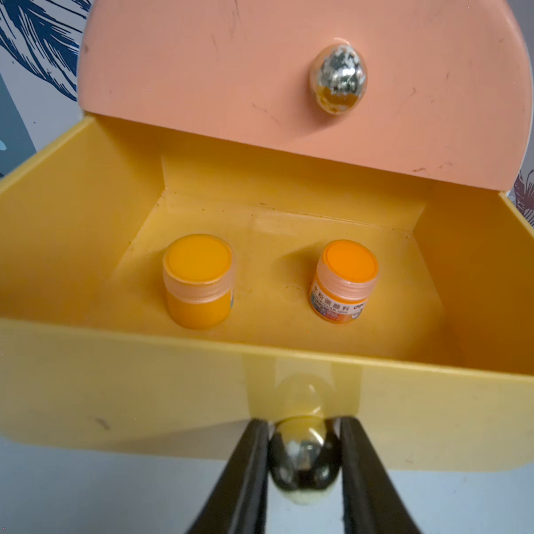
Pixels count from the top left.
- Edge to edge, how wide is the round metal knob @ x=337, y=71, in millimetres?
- About 21 millimetres, judging by the image.
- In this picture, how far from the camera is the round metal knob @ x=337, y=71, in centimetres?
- Approximately 10.9 centimetres.
